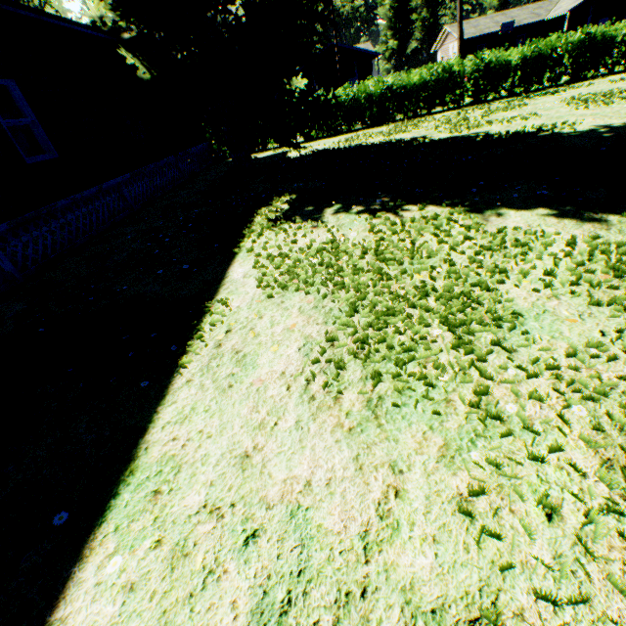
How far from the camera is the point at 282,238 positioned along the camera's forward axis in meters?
5.71

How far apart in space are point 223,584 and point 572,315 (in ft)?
10.6

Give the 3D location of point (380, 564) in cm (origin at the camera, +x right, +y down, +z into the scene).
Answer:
(34, 126, 156)

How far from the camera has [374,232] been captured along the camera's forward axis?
4.96m

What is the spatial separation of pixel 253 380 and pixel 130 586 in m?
1.49

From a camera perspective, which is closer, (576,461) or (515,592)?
(515,592)

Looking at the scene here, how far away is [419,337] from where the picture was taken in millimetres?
2814

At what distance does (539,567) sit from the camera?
1.44 m

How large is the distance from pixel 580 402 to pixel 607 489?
542 millimetres

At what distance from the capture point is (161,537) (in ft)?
6.13

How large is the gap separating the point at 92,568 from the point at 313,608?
1.32 m

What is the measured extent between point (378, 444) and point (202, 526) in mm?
1183

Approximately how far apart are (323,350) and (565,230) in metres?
3.54

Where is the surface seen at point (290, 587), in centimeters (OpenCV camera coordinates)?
(-11, 137, 156)

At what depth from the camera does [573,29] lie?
4059cm

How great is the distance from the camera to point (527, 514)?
1.62m

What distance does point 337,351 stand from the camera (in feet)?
9.55

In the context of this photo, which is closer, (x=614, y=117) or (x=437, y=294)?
(x=437, y=294)

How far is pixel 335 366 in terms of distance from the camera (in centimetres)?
272

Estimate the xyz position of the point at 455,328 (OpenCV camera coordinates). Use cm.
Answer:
(130, 14, 285)

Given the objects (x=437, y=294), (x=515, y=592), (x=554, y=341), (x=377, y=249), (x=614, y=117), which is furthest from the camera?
(x=614, y=117)

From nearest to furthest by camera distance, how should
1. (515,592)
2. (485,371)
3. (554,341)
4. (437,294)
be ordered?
1. (515,592)
2. (485,371)
3. (554,341)
4. (437,294)

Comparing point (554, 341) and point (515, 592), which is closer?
point (515, 592)
